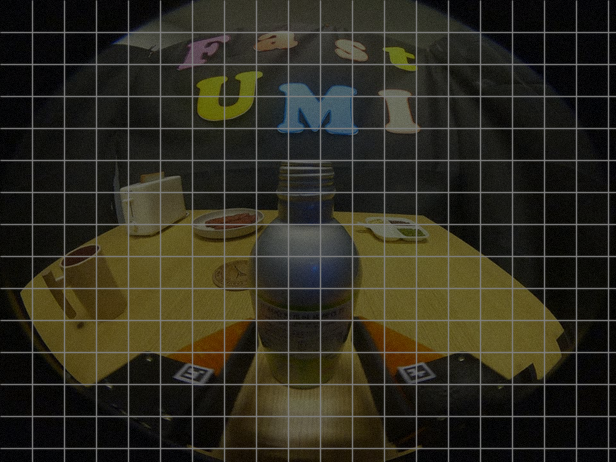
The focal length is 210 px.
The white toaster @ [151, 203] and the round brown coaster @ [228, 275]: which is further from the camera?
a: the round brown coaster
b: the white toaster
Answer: b
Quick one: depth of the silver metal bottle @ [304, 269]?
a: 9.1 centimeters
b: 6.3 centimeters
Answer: a
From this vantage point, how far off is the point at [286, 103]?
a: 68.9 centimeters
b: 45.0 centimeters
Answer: a
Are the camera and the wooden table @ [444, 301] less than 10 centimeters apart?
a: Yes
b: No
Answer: b
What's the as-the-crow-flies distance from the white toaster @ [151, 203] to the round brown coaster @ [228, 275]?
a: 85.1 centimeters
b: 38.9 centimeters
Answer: b
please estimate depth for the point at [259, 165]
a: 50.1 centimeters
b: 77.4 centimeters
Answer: b
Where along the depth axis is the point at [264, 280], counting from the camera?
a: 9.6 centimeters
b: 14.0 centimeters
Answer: a
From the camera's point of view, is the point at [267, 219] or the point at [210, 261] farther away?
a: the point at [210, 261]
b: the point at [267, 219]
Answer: b
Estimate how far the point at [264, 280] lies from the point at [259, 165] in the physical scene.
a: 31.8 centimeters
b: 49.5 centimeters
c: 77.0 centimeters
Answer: c
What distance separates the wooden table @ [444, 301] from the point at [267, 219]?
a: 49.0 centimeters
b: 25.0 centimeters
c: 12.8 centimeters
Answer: a
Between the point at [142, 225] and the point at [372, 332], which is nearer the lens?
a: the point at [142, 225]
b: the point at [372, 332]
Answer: b
